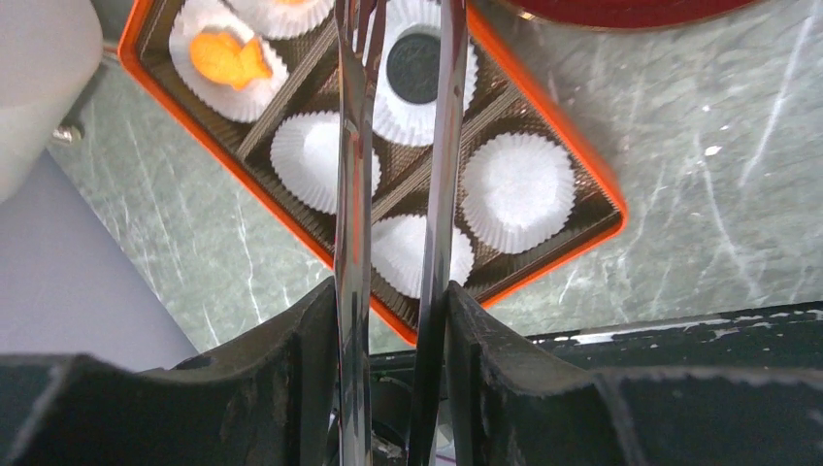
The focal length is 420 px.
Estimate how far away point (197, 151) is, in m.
0.393
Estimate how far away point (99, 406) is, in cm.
3.9
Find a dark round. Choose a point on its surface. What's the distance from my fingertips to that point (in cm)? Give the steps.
Where the fingertips would meet: at (393, 285), depth ≈ 14.9 cm
Dark round: at (412, 65), depth ≈ 28.5 cm
Ahead = object depth - fingertip depth = 28.5 - 14.9 = 13.6 cm
Right of the fingertips ≈ 0.8 cm
Down from the fingertips ≈ -13.3 cm
Distance = √(ahead² + right² + down²) = √(13.6² + 0.8² + (-13.3)²) = 19.0 cm
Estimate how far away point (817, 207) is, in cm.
27.1
